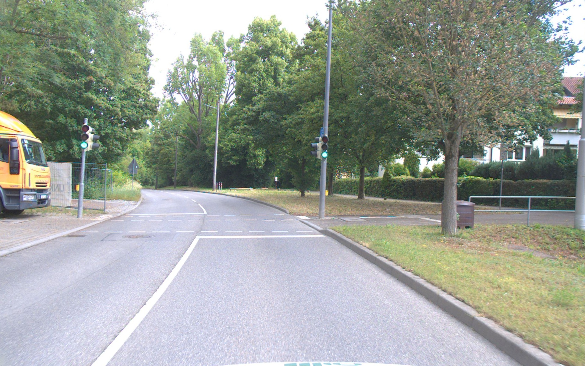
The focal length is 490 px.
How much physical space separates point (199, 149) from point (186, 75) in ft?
34.9

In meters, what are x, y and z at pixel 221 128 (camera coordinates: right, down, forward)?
(-9.42, -6.12, 61.49)

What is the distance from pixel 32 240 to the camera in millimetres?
11665

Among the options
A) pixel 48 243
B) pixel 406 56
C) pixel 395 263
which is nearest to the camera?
pixel 395 263

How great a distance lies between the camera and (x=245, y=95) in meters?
61.7

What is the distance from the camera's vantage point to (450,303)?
5.95m

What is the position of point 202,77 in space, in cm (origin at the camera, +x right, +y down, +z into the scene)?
(-1267, -1310, 6594)

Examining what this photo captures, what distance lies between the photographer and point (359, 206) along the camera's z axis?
77.3 ft

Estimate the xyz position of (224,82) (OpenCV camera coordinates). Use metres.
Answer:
(-11.22, -14.43, 76.19)

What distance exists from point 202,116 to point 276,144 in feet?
147

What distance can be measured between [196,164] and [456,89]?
64350mm

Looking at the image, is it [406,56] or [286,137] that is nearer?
[406,56]

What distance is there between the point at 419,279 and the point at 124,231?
1005 centimetres

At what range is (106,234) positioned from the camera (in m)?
13.7

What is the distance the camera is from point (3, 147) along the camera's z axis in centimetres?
1694

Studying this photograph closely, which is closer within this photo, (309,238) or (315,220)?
(309,238)

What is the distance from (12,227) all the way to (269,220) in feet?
27.7

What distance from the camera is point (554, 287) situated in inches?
252

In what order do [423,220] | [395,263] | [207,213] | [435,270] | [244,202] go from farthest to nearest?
[244,202], [207,213], [423,220], [395,263], [435,270]

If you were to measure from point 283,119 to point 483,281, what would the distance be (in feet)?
82.6

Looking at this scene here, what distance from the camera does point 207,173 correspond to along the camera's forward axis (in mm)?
70758

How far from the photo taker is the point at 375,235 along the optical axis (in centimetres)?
1206

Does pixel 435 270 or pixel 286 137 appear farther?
pixel 286 137
